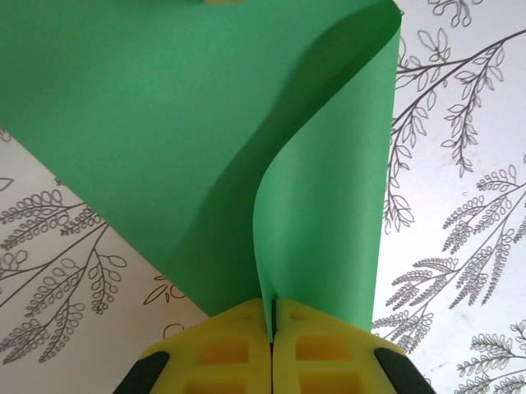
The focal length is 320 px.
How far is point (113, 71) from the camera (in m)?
0.076
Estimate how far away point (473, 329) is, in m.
0.116
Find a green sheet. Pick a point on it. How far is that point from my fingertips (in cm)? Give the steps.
Where the fingertips would meet: at (271, 314), depth ~ 9.4 cm
Green sheet: at (222, 131), depth ~ 8.4 cm
Forward = object depth - fingertip depth = 8.4 - 9.4 = -1.0 cm
Right of the fingertips ~ -1.3 cm
Down from the fingertips ~ -5.2 cm
Total distance = sqrt(forward**2 + right**2 + down**2) = sqrt((-1.0)**2 + (-1.3)**2 + (-5.2)**2) = 5.5 cm
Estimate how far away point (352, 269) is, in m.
0.096
